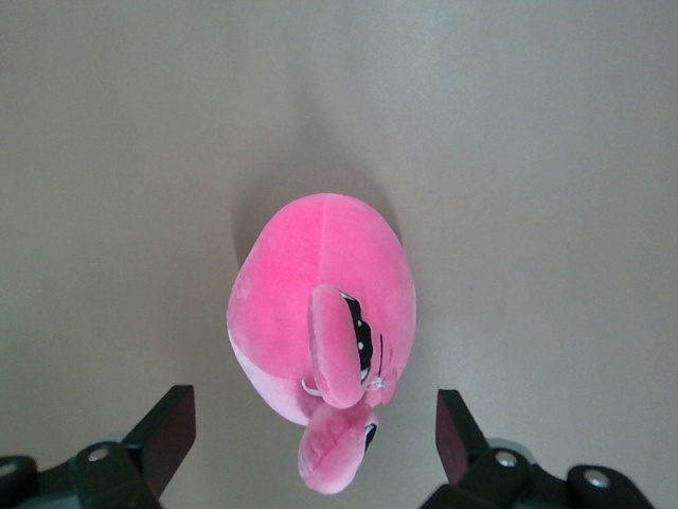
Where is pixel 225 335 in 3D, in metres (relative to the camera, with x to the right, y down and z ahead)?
(-0.120, 0.079, 0.421)

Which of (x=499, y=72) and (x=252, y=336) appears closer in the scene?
(x=252, y=336)

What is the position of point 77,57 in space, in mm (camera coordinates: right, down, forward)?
(-240, -183, 370)

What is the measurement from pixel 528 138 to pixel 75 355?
50.6cm

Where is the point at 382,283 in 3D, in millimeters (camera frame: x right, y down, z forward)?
(28, 17, 279)

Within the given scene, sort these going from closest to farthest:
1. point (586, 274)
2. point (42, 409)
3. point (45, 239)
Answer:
point (586, 274)
point (45, 239)
point (42, 409)

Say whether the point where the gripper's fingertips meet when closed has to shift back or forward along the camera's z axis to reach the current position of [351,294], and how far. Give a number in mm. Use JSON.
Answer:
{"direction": "forward", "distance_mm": 95}

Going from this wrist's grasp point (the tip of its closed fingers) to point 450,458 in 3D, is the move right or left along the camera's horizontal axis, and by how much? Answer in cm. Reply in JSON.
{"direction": "right", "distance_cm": 4.5}

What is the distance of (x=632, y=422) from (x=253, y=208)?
419 mm

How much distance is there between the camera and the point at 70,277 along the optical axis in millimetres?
425

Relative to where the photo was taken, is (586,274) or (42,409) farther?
(42,409)

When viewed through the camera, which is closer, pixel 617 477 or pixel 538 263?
pixel 617 477

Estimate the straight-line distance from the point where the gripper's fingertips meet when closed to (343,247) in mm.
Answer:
134

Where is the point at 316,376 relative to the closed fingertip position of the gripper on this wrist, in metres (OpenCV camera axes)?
(-0.003, -0.002, 0.045)

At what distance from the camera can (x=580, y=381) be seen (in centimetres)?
39.0

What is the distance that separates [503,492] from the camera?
3.61 inches

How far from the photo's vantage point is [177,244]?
0.403 metres

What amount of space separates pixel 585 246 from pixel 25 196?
53.7 cm

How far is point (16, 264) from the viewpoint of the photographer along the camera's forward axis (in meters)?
0.429

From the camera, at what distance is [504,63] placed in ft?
1.089

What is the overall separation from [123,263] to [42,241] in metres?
0.089

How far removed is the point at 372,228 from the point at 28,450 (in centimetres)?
50.5

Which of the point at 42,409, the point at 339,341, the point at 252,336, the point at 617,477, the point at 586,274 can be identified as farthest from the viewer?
the point at 42,409

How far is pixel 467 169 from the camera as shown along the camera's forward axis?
1.165ft

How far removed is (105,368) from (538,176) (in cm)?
47.9

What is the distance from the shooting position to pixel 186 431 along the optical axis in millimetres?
144

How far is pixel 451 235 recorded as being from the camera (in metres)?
0.371
